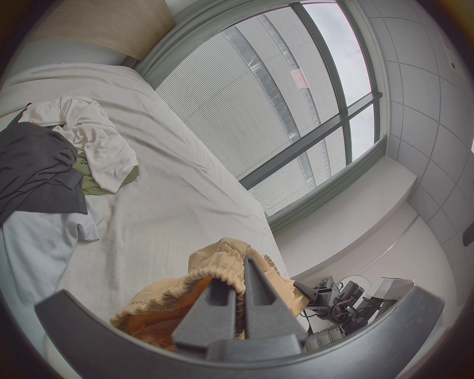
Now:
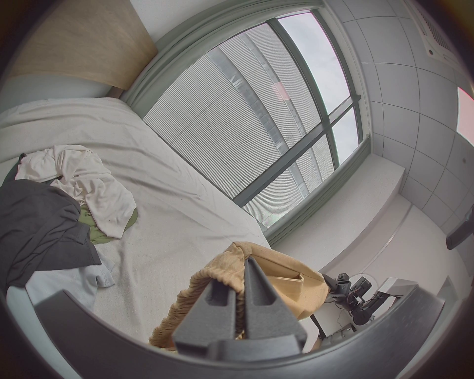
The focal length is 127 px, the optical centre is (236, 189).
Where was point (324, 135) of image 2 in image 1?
[340, 127]
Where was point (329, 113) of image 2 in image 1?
[348, 105]
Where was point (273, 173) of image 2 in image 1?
[282, 159]
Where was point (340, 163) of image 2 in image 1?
[353, 160]
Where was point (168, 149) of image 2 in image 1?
[179, 121]
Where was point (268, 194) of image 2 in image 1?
[275, 180]
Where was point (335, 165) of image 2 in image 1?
[348, 161]
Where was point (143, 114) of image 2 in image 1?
[155, 86]
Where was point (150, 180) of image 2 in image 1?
[156, 144]
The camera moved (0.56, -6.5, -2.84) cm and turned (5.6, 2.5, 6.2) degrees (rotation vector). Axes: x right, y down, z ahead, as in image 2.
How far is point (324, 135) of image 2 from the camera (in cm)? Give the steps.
Match in image 1: (340, 127)
Lens distortion: too large to triangulate
Depth ≈ 143.8 cm
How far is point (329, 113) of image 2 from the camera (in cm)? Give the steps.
Match in image 1: (348, 105)
Lens distortion: too large to triangulate
Depth ≈ 138.8 cm
